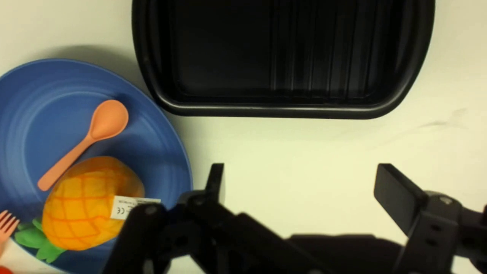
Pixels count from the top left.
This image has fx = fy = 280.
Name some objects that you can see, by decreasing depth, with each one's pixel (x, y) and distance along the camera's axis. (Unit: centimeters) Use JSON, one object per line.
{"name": "orange fork", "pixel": [8, 223], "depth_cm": 32.4}
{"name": "blue plate", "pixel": [47, 106], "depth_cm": 31.2}
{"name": "orange spoon", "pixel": [110, 117], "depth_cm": 29.9}
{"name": "black tray", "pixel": [334, 59], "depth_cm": 27.5}
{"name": "yellow pineapple toy", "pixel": [77, 212], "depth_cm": 26.4}

